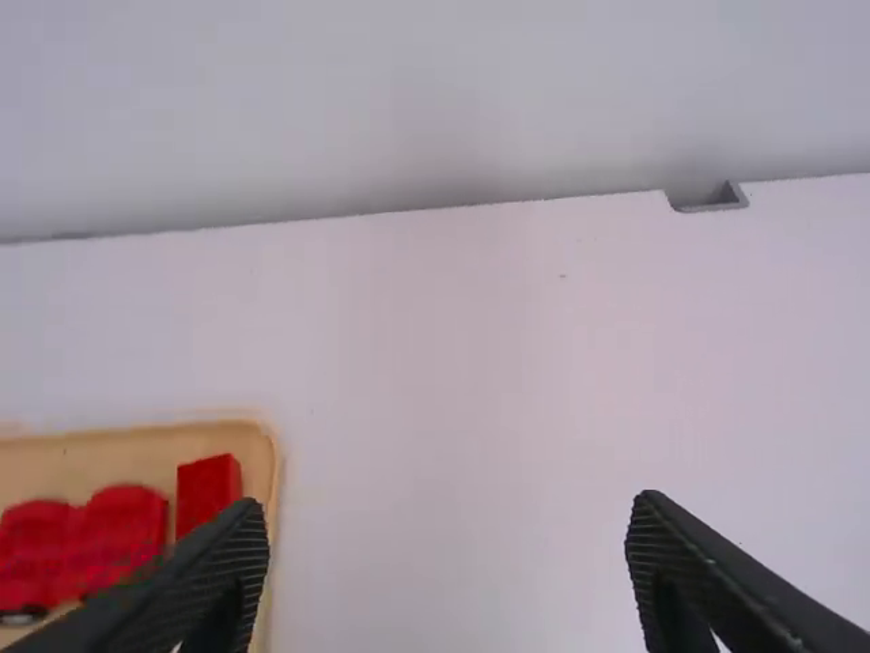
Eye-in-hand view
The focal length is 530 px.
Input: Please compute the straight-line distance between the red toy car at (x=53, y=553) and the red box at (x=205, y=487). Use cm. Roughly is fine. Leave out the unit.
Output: 8
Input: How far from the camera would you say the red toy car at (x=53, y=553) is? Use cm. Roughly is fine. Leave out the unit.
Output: 28
